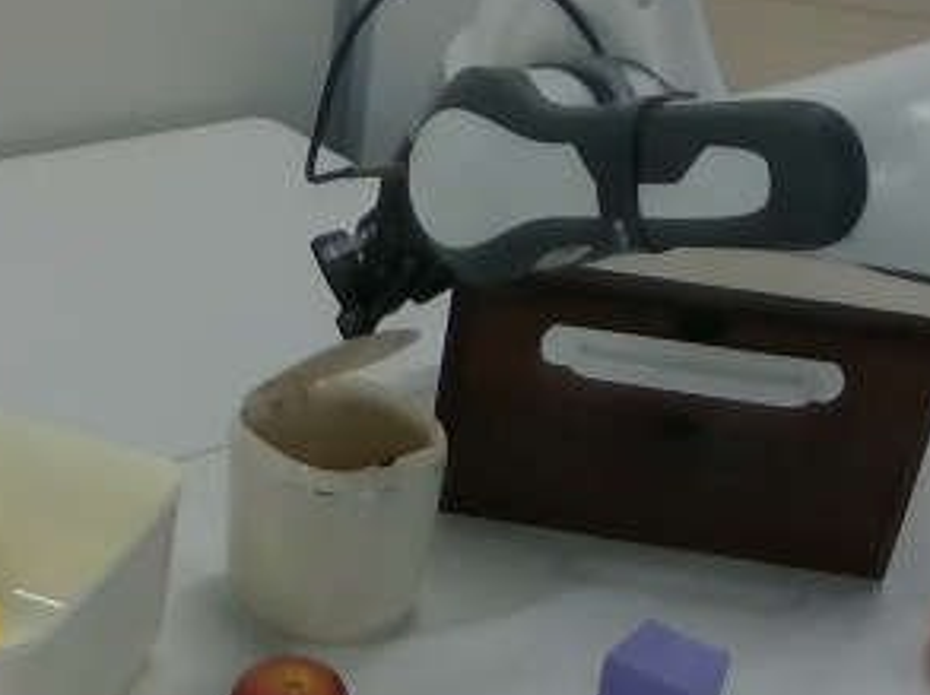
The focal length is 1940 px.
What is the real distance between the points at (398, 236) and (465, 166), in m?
0.229
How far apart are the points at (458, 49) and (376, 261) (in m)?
0.157
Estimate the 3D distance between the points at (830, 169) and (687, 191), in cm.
6.8
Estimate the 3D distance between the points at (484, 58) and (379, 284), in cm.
19.5
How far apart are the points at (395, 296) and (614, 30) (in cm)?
27.9
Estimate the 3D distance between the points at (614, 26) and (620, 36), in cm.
0.6
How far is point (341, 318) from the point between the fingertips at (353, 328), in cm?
1.8
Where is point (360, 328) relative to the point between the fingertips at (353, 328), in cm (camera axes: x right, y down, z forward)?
0.4, 0.3, -1.9
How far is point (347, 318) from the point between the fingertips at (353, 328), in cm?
2.4
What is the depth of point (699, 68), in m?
0.956
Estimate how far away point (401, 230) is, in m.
1.121
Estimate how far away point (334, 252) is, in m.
1.144
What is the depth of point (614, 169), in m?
0.853
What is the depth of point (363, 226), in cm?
114.4
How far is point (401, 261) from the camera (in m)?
1.151
